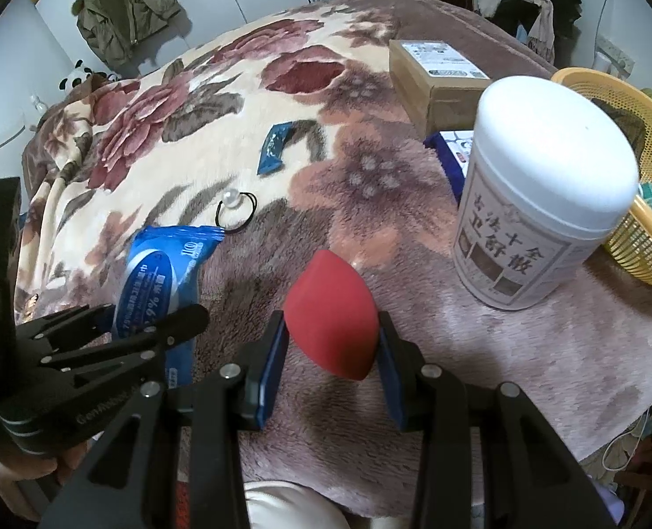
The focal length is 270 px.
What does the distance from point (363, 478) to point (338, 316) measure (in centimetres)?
14.0

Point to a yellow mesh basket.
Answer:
(644, 230)

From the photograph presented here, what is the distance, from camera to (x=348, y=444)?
0.157m

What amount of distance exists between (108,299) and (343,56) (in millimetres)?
577

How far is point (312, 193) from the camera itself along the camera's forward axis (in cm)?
27.1

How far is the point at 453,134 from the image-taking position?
0.243 meters

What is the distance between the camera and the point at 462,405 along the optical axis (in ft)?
0.200

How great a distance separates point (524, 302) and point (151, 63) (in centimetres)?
205.1

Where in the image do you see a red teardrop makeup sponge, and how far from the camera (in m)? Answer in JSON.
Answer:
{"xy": [333, 314], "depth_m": 0.100}

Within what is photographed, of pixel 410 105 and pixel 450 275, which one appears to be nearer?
pixel 450 275

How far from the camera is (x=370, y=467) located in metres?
0.147

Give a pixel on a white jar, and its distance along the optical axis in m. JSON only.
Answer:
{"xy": [543, 186], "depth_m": 0.080}

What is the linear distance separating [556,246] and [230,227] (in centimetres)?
29.6

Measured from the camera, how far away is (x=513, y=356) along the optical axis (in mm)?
155

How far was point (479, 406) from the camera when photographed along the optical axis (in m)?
0.065

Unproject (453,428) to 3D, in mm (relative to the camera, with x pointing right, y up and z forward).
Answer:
(32, -41, 53)

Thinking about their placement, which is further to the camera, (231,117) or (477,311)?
(231,117)

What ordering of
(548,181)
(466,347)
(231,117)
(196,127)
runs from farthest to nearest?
1. (196,127)
2. (231,117)
3. (466,347)
4. (548,181)

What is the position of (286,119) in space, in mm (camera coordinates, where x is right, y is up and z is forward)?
(-55, 202, 338)

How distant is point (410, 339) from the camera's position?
181 millimetres
